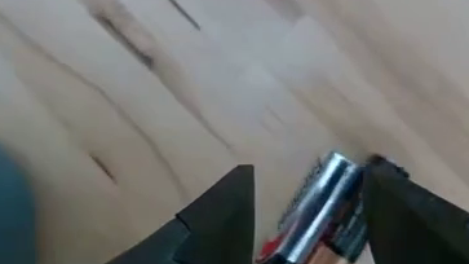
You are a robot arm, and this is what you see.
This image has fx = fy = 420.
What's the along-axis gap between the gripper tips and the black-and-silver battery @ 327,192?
1.9 centimetres
